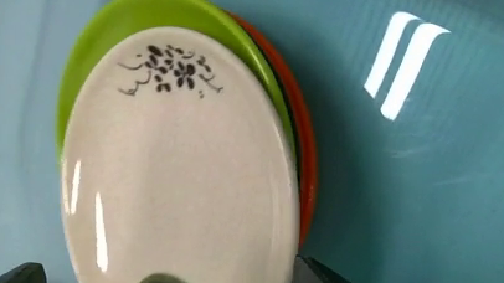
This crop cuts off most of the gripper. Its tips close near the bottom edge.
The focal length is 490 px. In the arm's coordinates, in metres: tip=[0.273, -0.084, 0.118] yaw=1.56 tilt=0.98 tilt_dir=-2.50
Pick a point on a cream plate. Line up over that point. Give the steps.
Cream plate: at (181, 210)
Spot straight below the gripper: (262, 241)
Error right in the image ~ -0.041 m
Error up in the image ~ 0.008 m
Image right, in the arm's axes = (cos(yaw), sin(yaw)) = (cos(1.56), sin(1.56)) = (0.011, 1.000)
Image up, in the arm's axes = (-sin(yaw), cos(yaw)) = (-1.000, 0.011)
Move = error right * image right + error up * image up = -0.041 * (0.011, 1.000) + 0.008 * (-1.000, 0.011) = (-0.008, -0.041) m
Target = tip + move = (0.273, -0.084) + (-0.008, -0.041) = (0.265, -0.125) m
Length of the move = sqrt((-0.008)**2 + (-0.041)**2) = 0.042 m
Lined up to begin with (within 0.02 m)? 0.042 >= 0.02, so no
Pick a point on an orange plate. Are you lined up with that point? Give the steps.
Orange plate: at (306, 140)
Spot straight below the gripper: (262, 241)
Error right in the image ~ 0.008 m
Error up in the image ~ 0.037 m
Image right, in the arm's axes = (cos(yaw), sin(yaw)) = (cos(1.56), sin(1.56)) = (0.011, 1.000)
Image up, in the arm's axes = (-sin(yaw), cos(yaw)) = (-1.000, 0.011)
Move = error right * image right + error up * image up = 0.008 * (0.011, 1.000) + 0.037 * (-1.000, 0.011) = (-0.037, 0.008) m
Target = tip + move = (0.273, -0.084) + (-0.037, 0.008) = (0.236, -0.076) m
Length of the move = sqrt((-0.037)**2 + 0.008**2) = 0.038 m
Lined up (within 0.02 m)? 0.038 >= 0.02, so no
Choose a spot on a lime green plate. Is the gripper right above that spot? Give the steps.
Lime green plate: at (140, 10)
Spot straight below the gripper: (262, 241)
Error right in the image ~ -0.060 m
Error up in the image ~ 0.092 m
Image right, in the arm's axes = (cos(yaw), sin(yaw)) = (cos(1.56), sin(1.56)) = (0.011, 1.000)
Image up, in the arm's axes = (-sin(yaw), cos(yaw)) = (-1.000, 0.011)
Move = error right * image right + error up * image up = -0.060 * (0.011, 1.000) + 0.092 * (-1.000, 0.011) = (-0.093, -0.059) m
Target = tip + move = (0.273, -0.084) + (-0.093, -0.059) = (0.180, -0.143) m
Length of the move = sqrt((-0.093)**2 + (-0.059)**2) = 0.110 m
Lined up (within 0.02 m)? 0.110 >= 0.02, so no
